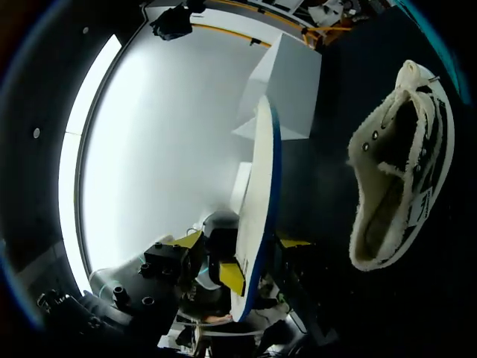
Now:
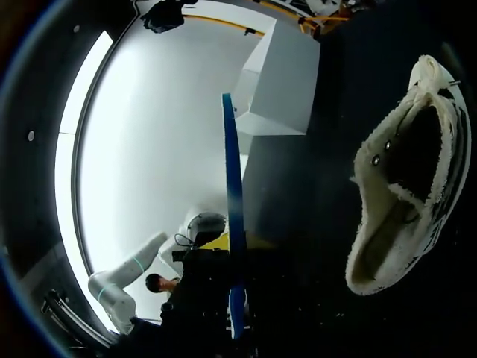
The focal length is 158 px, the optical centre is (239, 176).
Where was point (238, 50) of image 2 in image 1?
[244, 59]
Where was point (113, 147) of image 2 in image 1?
[120, 150]
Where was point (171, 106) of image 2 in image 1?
[178, 113]
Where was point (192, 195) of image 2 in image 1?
[197, 201]
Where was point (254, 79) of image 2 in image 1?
[261, 88]
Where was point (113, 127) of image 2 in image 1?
[120, 131]
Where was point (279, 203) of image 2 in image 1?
[284, 203]
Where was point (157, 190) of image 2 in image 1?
[162, 195]
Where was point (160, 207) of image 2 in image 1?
[164, 212]
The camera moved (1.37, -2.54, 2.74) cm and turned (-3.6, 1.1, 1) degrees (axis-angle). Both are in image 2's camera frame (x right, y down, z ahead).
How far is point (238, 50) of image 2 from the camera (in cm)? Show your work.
Match in image 1: (244, 59)
Lens distortion: too large to triangulate
Depth ≈ 136.8 cm
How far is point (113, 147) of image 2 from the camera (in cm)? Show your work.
Match in image 1: (120, 150)
Lens distortion: too large to triangulate
Depth ≈ 125.3 cm
